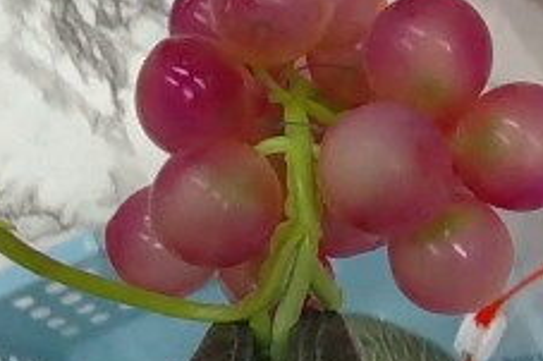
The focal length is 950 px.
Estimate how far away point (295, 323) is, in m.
0.135
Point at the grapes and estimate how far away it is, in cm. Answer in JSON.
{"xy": [343, 132], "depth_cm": 14.0}
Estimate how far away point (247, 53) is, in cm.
14.4
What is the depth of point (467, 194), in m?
0.148
